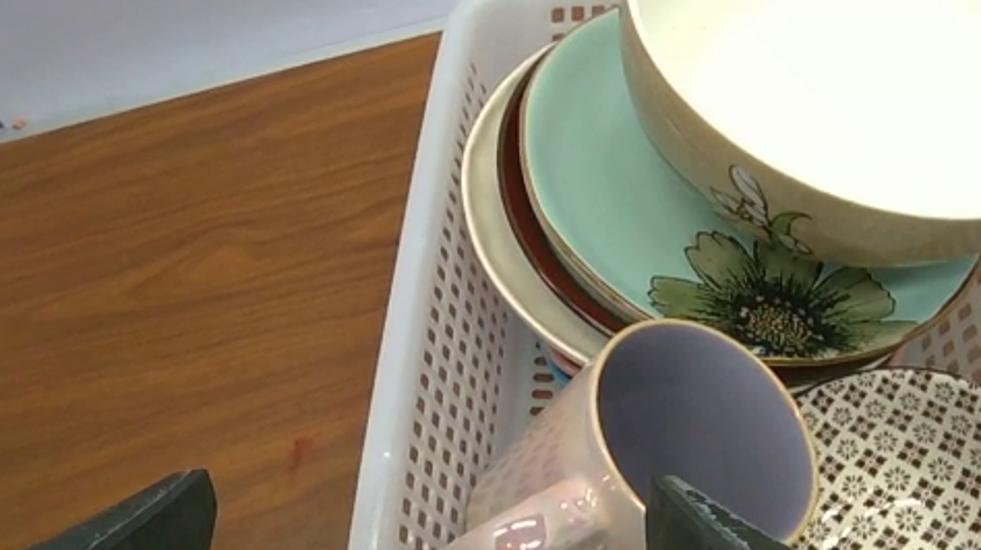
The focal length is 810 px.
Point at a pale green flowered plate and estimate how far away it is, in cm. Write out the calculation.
Position in the image: (644, 242)
Endpoints: (523, 99), (890, 350)
Size in pixels = √((890 − 523)² + (350 − 99)²) = 445 px
Real size ≈ 17.7 cm
Depth = focal length × real size / size in pixels = 810 × 17.7 / 445 = 32.2 cm
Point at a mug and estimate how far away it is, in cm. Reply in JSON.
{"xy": [675, 400], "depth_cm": 28.8}
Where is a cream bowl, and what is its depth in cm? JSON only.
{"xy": [874, 46], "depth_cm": 31.9}
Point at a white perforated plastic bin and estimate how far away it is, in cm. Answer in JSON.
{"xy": [464, 379], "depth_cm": 35.7}
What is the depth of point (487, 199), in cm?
35.4
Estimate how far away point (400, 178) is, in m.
0.496
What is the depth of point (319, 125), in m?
0.530
